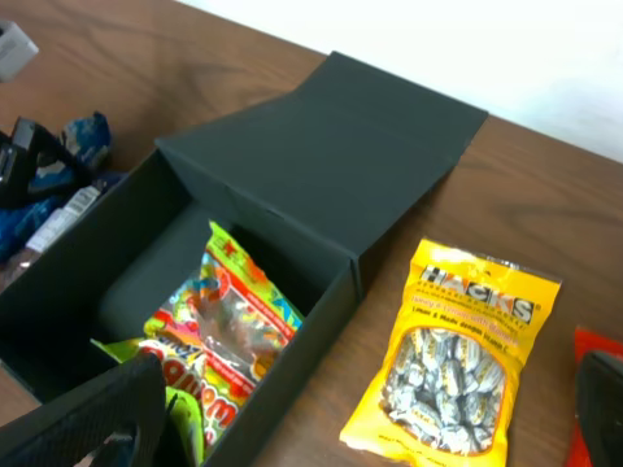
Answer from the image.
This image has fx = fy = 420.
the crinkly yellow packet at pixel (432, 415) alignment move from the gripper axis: Right by 46 mm, then down by 160 mm.
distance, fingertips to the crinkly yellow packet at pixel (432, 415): 215 mm.
